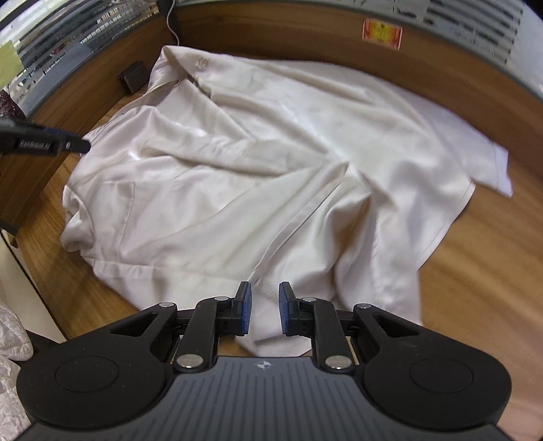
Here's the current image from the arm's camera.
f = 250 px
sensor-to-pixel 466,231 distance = 21 cm.
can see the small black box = Yes.
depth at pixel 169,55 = 35 cm.
